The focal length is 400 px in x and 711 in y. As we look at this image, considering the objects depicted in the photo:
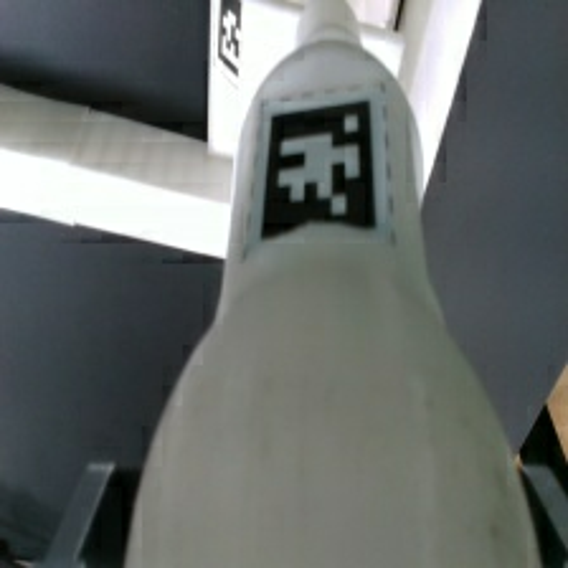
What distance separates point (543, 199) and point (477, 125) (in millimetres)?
58

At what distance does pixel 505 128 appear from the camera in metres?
0.225

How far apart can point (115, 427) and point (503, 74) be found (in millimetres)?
291

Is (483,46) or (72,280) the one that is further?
(72,280)

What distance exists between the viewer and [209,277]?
255 mm

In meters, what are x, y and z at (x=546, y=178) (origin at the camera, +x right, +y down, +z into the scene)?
(0.154, -0.034, 0.239)

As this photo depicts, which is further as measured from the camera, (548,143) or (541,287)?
(541,287)

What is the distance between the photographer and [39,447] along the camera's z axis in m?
0.314

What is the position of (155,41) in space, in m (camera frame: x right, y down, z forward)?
(-0.065, -0.066, 0.198)

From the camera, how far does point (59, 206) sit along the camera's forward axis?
0.194 m

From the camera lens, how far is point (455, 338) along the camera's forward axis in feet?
0.947

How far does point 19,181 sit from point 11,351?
0.384 feet

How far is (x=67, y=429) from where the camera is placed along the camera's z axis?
30.6 cm

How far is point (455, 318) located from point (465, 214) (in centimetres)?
5.1

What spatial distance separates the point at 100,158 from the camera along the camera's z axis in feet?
0.636

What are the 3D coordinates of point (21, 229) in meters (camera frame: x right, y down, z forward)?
(-0.156, -0.017, 0.235)

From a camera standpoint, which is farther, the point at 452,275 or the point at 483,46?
the point at 452,275

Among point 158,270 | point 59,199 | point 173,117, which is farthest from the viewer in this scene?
point 158,270

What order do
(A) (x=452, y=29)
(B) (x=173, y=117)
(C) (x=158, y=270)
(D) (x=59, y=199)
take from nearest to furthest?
(A) (x=452, y=29)
(D) (x=59, y=199)
(B) (x=173, y=117)
(C) (x=158, y=270)

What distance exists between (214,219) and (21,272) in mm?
138

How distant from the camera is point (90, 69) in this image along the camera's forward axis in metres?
0.203

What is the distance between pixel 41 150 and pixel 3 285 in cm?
9.5

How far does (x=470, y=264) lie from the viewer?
0.262 metres
